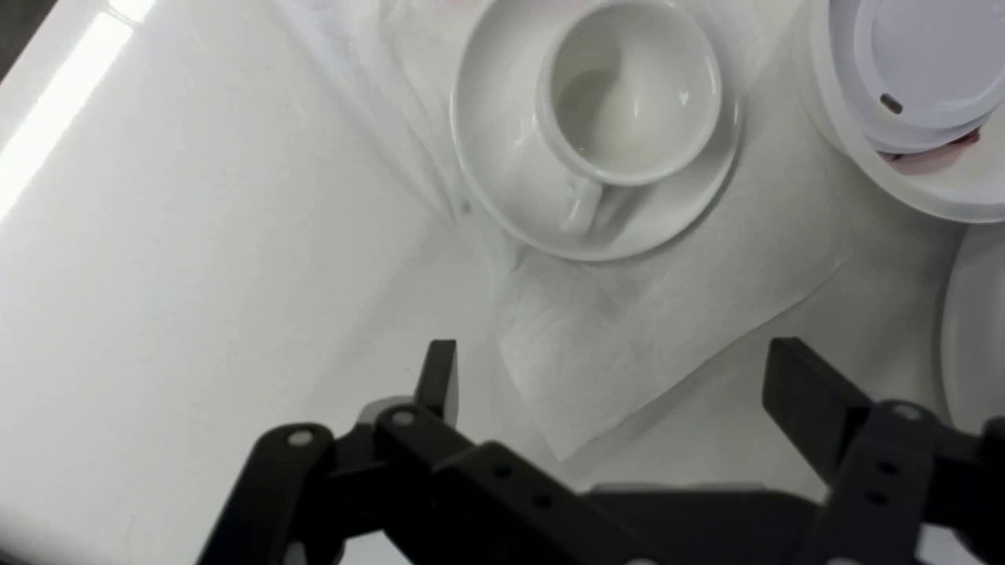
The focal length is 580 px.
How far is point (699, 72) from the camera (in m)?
0.201
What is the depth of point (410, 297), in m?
0.246
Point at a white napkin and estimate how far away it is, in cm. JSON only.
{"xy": [612, 326], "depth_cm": 25.1}
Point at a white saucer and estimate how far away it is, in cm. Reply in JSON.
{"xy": [650, 213], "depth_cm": 23.9}
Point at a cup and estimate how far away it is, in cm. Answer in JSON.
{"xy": [630, 81], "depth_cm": 23.6}
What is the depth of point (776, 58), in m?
0.250
